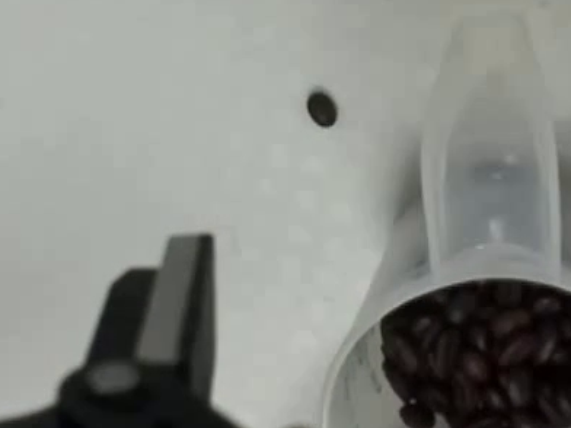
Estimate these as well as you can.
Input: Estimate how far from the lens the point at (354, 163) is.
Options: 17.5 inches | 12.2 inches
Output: 12.2 inches
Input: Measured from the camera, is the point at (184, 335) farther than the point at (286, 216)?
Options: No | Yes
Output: No
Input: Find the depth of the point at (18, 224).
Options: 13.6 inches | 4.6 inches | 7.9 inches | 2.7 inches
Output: 13.6 inches
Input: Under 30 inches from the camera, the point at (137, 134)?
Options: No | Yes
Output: Yes
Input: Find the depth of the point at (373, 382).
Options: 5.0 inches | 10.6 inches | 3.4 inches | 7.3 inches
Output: 10.6 inches
